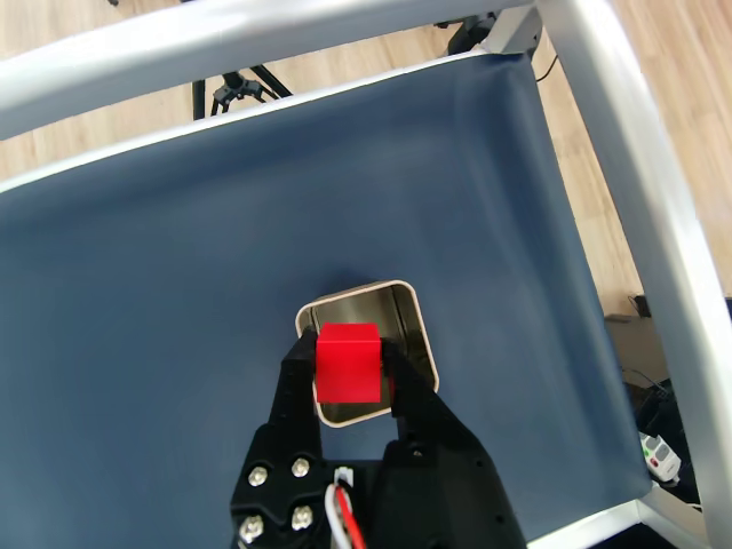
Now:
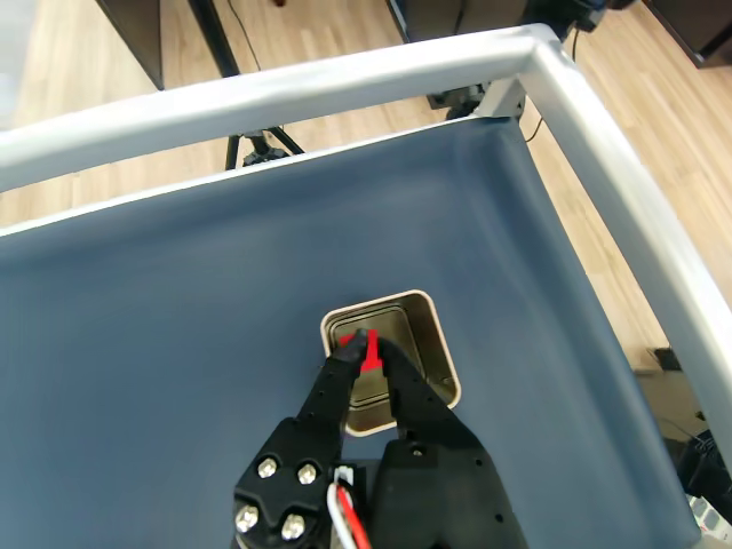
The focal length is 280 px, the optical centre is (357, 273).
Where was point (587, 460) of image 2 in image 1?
[554, 419]
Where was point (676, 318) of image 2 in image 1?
[669, 296]
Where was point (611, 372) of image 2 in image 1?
[590, 338]
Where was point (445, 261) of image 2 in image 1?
[431, 221]
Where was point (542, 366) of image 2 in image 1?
[522, 332]
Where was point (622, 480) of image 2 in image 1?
[585, 438]
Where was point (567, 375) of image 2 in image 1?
[546, 341]
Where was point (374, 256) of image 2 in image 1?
[353, 216]
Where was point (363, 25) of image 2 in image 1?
out of view
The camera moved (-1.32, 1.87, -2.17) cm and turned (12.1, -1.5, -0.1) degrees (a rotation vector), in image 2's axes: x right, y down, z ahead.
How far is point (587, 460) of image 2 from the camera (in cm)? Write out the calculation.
Same point in image 1: (554, 419)
Lens distortion: small
Corrected for the turn = (554, 419) rotated by (-12.1, 1.5, 0.1) degrees = (596, 510)
Disparity in y = 510 - 460 = 50 px
Pixels from centre = 510 - 273 = 237 px
Depth = (focal length * move down - pixels from centre * move ahead) / disparity = (280 * 1.87 - 237 * (-2.17)) / 50 = (523.6 - (-514.29)) / 50 = 1037.89 / 50 = 20.8 cm
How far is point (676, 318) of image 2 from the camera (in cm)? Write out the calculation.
Same point in image 1: (669, 296)
Lens distortion: small
Corrected for the turn = (669, 296) rotated by (-12.1, 1.5, 0.1) degrees = (700, 360)
Disparity in y = 360 - 318 = 42 px
Pixels from centre = 360 - 273 = 87 px
Depth = (focal length * move down - pixels from centre * move ahead) / disparity = (280 * 1.87 - 87 * (-2.17)) / 42 = (523.6 - (-188.79)) / 42 = 712.39 / 42 = 17.0 cm
